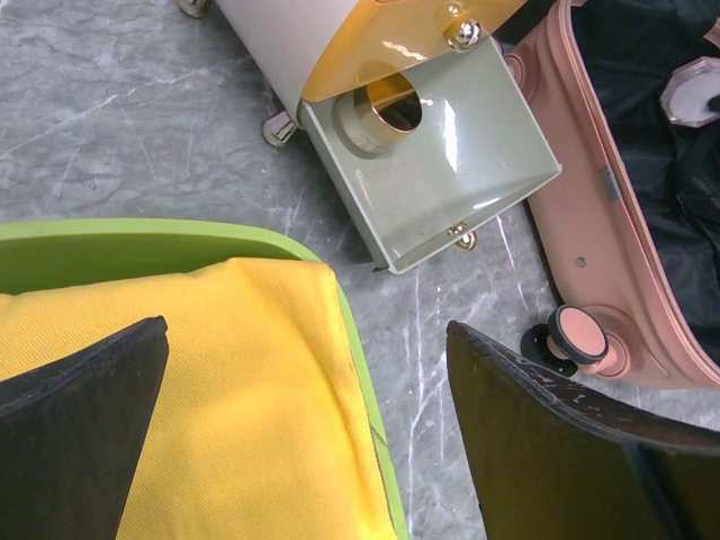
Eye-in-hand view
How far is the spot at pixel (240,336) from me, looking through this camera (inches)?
9.8 inches

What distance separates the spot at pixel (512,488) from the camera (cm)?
10.0 centimeters

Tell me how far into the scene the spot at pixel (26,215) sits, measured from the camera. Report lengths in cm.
28.2 centimeters

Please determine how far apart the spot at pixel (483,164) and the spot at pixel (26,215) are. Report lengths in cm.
35.1 centimeters

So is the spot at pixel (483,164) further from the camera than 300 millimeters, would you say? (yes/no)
yes

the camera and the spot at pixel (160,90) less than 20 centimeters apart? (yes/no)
no

